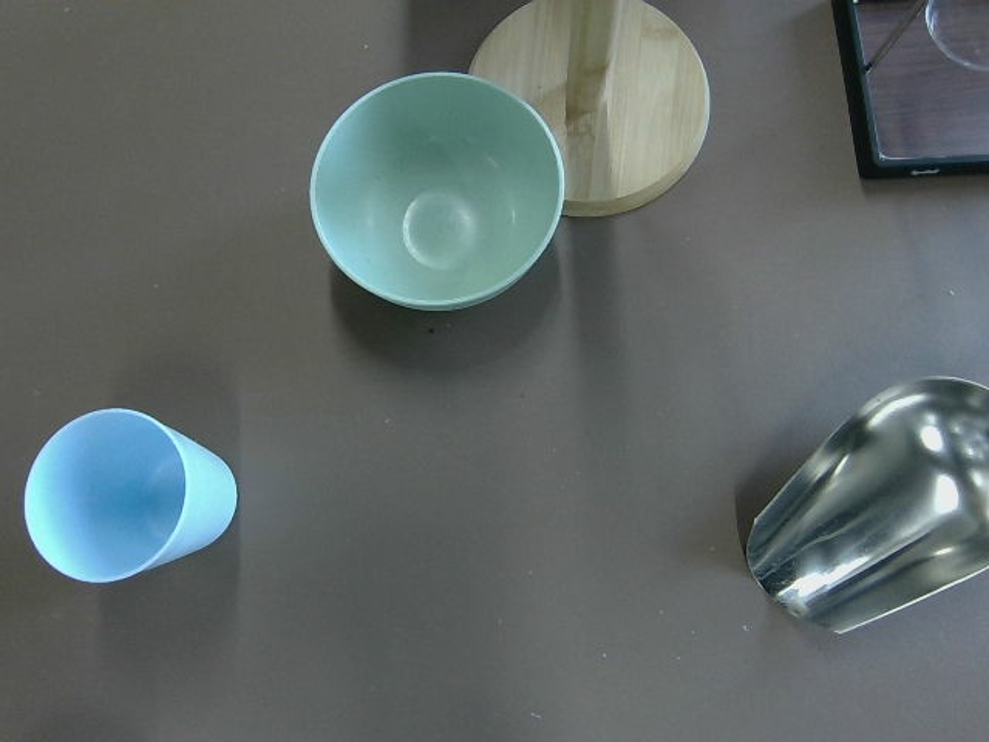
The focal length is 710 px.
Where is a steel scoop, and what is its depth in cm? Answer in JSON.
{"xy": [876, 524], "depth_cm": 36.6}
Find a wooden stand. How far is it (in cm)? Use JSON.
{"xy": [615, 93], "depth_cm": 43.6}
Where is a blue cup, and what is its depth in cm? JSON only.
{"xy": [125, 495], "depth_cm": 38.9}
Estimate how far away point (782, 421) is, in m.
0.401
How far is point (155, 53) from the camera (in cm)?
46.7
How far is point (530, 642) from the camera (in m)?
0.380
